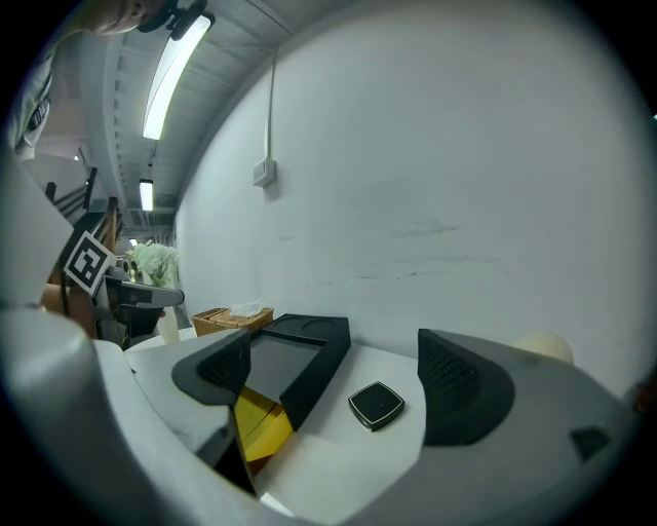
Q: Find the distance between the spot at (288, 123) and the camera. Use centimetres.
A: 47.3 centimetres.
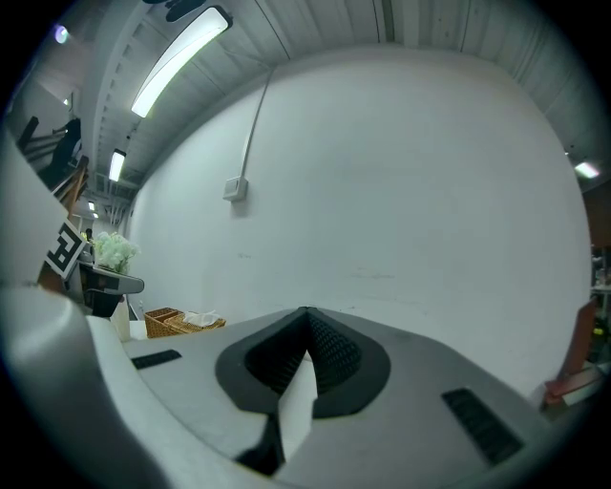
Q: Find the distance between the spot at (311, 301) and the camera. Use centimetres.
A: 39.9 centimetres.
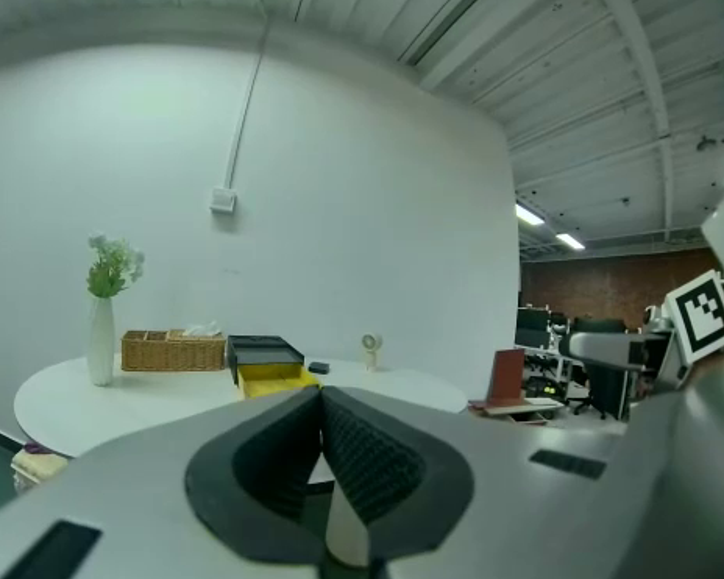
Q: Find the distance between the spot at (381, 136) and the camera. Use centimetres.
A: 112.6 centimetres.
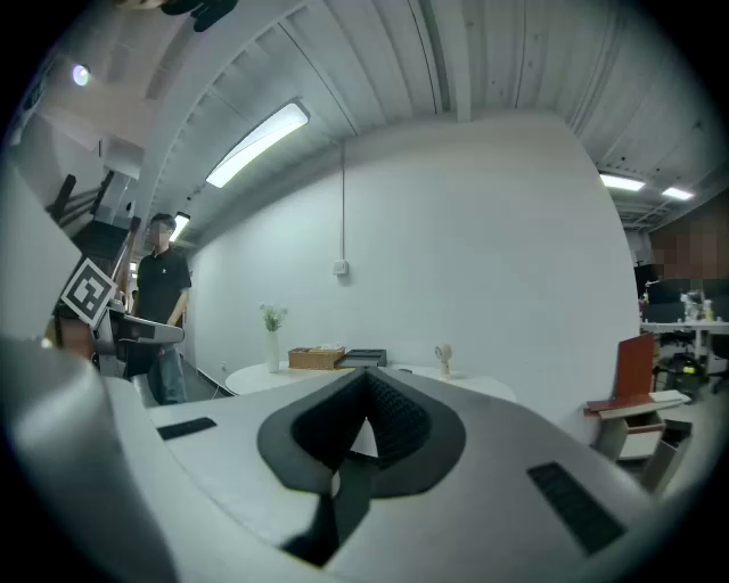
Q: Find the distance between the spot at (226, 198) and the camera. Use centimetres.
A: 211.8 centimetres.
